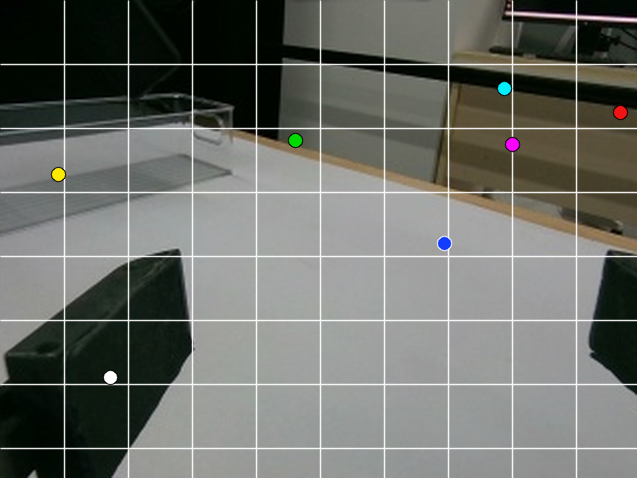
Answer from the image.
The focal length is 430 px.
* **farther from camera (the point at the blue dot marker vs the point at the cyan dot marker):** The point at the cyan dot marker
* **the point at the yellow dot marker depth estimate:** 13.8 in
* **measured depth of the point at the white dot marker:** 2.7 in
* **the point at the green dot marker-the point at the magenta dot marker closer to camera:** The point at the magenta dot marker
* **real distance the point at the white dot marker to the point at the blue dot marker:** 12.7 in
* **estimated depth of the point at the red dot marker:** 45.3 in
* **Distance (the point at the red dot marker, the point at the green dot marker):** 47.4 in
